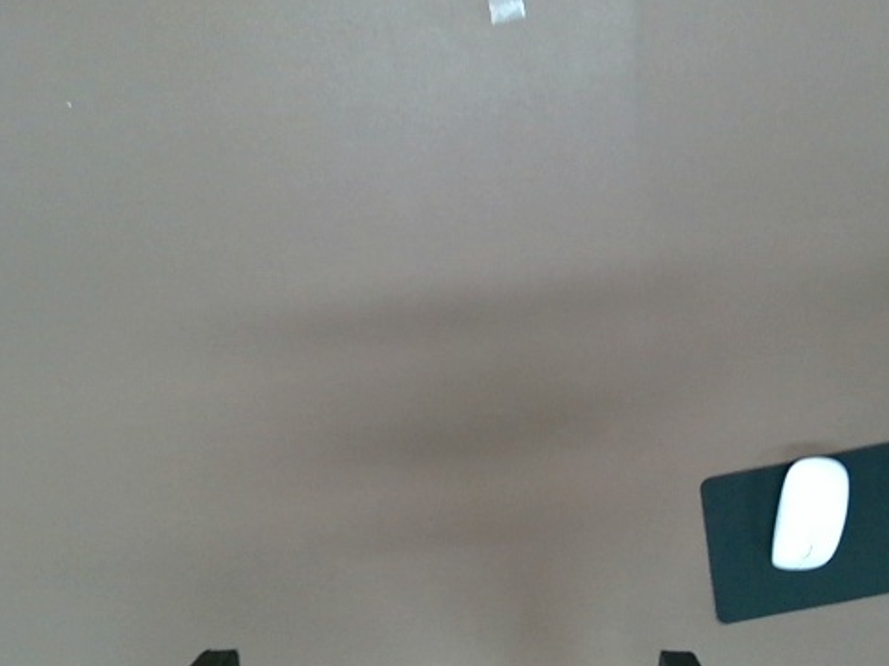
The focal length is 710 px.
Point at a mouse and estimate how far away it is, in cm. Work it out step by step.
Pixel: (813, 511)
Endpoints: (779, 509), (845, 520)
Size in pixels = √((845 - 779)² + (520 - 509)²) = 67 px
Physical size ≈ 6.1 cm
Distance from the camera = focal length · physical size / size in pixels = 710 · 6.1 / 67 = 64.6 cm
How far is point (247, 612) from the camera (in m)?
0.669
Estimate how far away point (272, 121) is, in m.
0.521
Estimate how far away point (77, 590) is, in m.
0.658
